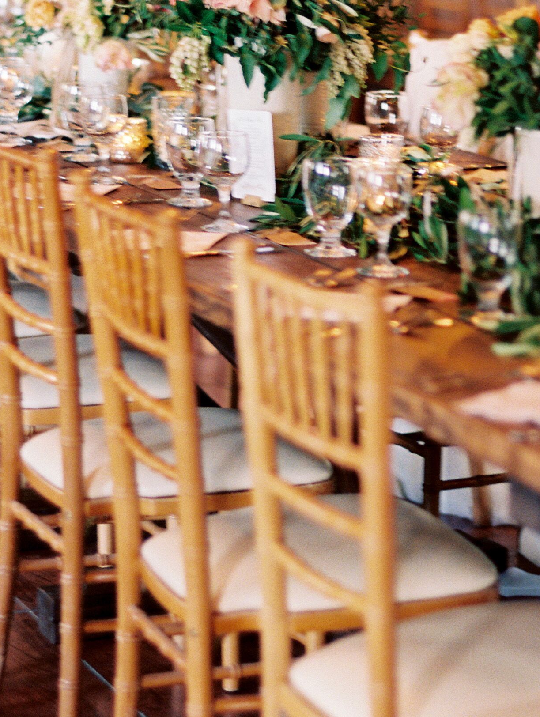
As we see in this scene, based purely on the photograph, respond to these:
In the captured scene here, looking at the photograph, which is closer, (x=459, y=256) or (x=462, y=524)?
(x=459, y=256)

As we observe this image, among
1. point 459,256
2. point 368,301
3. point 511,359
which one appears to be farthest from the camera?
point 459,256

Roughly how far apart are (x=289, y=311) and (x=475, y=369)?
347 millimetres

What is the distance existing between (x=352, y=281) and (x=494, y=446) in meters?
0.81

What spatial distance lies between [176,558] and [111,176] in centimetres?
126

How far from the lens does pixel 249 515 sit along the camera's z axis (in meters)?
3.01

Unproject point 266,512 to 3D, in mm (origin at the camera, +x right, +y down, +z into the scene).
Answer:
(-4, 193, 2491)

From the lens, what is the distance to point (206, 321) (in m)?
3.45

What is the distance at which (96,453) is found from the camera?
3.25 meters

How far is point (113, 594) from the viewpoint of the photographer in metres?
3.91

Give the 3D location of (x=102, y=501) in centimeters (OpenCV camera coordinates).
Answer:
(-27, 23, 320)

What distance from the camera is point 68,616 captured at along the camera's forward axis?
3.22 metres

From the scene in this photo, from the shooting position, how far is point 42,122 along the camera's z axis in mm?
4353

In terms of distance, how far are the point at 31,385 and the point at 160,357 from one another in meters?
0.55

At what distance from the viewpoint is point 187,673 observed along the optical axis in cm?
277

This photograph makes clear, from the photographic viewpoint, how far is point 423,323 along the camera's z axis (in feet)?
9.19

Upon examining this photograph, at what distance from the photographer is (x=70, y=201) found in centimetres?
359

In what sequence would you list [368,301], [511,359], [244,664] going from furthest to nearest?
[244,664] > [511,359] > [368,301]

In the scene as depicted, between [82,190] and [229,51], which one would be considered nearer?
[82,190]

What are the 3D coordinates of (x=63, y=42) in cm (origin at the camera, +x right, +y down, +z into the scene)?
(-46, -70, 435)

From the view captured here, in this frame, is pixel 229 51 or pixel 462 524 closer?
pixel 229 51

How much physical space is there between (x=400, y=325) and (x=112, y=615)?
1.32 metres

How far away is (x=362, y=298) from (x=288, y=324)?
0.22 metres
